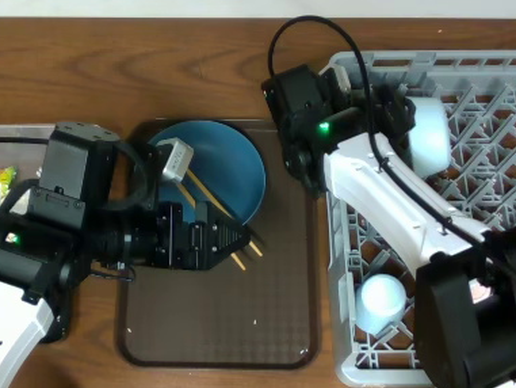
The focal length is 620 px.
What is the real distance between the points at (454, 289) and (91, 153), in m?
0.309
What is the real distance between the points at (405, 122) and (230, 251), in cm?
30.5
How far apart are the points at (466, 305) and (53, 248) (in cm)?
32.4
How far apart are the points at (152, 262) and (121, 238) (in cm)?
4.8
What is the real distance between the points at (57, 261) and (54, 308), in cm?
4.7
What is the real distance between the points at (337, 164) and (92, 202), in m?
0.243
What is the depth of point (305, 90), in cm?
69.6
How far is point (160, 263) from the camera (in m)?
0.592
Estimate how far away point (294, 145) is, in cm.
65.3
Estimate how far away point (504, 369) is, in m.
0.508
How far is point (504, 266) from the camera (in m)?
0.516
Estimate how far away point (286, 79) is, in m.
0.693
